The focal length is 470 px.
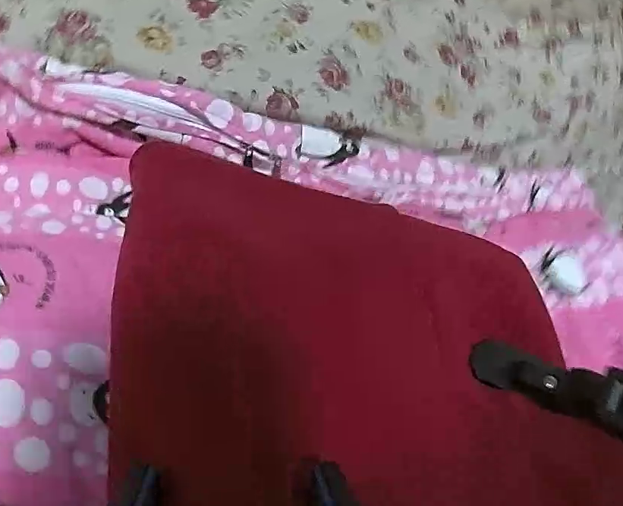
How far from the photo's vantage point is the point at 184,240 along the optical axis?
164 mm

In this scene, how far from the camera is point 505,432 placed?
15.9 cm

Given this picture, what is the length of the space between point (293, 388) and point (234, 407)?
2.1 cm

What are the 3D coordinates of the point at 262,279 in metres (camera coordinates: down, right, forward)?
(0.009, -0.017, 0.161)

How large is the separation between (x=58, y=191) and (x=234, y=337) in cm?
18.5

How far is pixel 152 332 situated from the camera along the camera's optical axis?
0.443 feet

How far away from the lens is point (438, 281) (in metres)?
0.196

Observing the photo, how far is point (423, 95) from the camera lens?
40.1 centimetres

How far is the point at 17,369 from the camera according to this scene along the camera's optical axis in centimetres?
15.7

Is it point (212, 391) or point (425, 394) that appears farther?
point (425, 394)

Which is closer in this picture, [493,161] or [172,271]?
[172,271]

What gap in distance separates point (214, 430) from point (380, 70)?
1.132ft

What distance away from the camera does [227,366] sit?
5.33 inches

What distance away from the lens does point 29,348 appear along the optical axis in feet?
0.550

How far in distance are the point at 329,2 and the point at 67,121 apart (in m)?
0.234

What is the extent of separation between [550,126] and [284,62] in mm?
319

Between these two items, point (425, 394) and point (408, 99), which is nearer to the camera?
point (425, 394)

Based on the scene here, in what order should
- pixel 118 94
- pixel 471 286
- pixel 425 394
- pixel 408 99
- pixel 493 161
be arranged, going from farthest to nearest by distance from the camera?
1. pixel 493 161
2. pixel 408 99
3. pixel 118 94
4. pixel 471 286
5. pixel 425 394

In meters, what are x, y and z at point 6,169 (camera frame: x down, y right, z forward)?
(-0.063, -0.188, 0.249)

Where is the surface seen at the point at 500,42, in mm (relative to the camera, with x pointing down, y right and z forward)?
(-241, 213, 454)

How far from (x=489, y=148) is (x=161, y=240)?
0.373 meters

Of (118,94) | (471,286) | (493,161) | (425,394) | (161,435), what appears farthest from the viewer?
(493,161)

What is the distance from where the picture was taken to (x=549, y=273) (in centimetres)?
39.3
